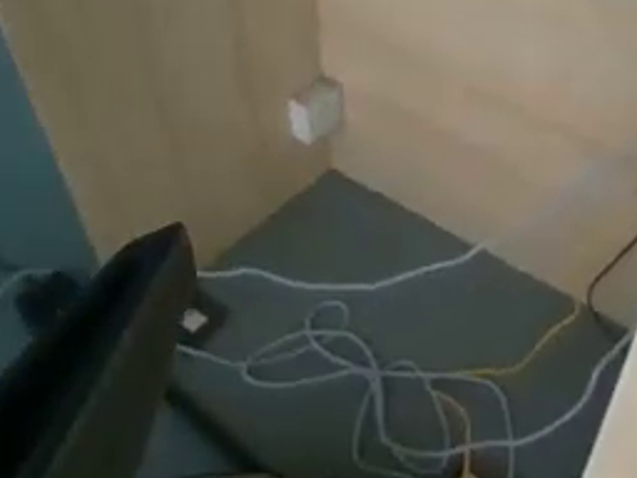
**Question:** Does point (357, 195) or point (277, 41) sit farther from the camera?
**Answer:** point (357, 195)

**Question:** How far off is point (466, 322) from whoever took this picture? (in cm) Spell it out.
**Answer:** one hundred thirty-three centimetres

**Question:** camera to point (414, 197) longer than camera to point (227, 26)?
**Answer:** yes

